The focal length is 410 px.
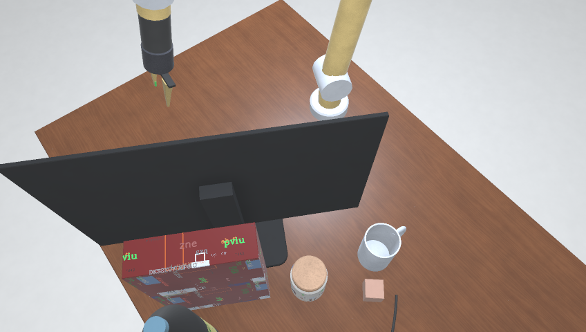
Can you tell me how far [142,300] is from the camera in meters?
0.866

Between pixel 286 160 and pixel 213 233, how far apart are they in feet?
0.527

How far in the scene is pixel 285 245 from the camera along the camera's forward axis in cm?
91.1

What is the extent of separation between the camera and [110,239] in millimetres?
827

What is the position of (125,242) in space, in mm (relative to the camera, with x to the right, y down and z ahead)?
(-253, 115, 614)

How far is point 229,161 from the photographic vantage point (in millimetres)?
630

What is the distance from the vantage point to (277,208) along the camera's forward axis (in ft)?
2.698

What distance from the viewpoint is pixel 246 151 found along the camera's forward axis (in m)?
0.611

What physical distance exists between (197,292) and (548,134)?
6.075 feet

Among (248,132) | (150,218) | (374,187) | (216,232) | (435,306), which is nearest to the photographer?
(248,132)

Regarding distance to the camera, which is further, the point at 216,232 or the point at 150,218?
the point at 150,218

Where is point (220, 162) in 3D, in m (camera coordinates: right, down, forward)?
(-0.112, -0.006, 0.628)

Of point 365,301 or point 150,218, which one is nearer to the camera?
point 150,218

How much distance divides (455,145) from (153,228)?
150.8cm

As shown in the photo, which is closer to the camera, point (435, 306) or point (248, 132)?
point (248, 132)

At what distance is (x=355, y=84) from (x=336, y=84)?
0.207 metres

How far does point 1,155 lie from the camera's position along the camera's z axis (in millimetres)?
1879

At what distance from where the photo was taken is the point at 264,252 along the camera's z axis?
90.3cm

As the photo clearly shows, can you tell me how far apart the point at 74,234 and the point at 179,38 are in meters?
1.157

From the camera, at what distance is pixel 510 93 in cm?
203.4

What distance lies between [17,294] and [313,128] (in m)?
1.583

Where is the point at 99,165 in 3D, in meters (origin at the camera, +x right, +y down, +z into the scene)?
(-0.278, -0.001, 0.583)

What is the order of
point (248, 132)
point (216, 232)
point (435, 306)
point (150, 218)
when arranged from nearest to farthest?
1. point (248, 132)
2. point (216, 232)
3. point (150, 218)
4. point (435, 306)
